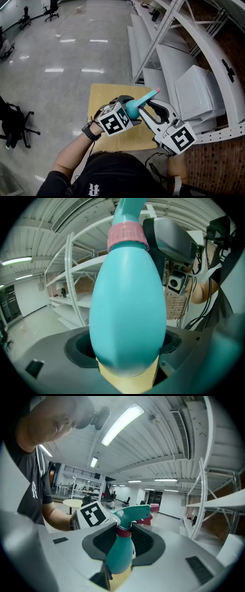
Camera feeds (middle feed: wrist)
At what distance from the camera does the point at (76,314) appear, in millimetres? 694 millimetres or so.
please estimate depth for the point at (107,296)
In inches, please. The point at (107,296) sits about 2.1 inches away.
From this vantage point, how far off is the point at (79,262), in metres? Estimated at 1.137 metres.
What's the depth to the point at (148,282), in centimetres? Its depth is about 5.2 centimetres.
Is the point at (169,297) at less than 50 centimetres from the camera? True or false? false
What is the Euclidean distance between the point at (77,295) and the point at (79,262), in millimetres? Looks like 914 millimetres.
